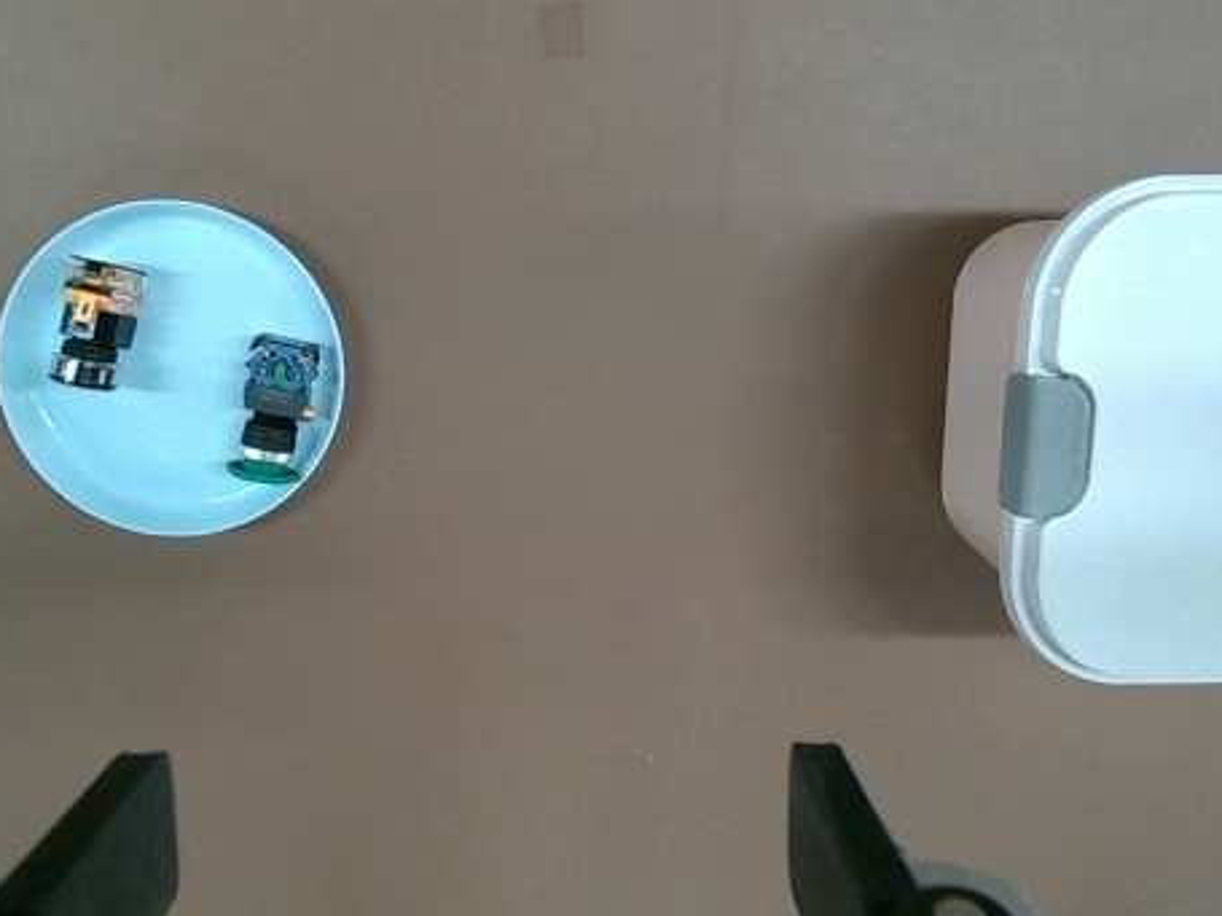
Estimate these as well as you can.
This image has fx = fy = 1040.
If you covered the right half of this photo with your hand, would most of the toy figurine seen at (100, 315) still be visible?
yes
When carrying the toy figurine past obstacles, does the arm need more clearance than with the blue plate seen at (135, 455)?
no
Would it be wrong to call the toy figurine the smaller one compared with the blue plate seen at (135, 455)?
no
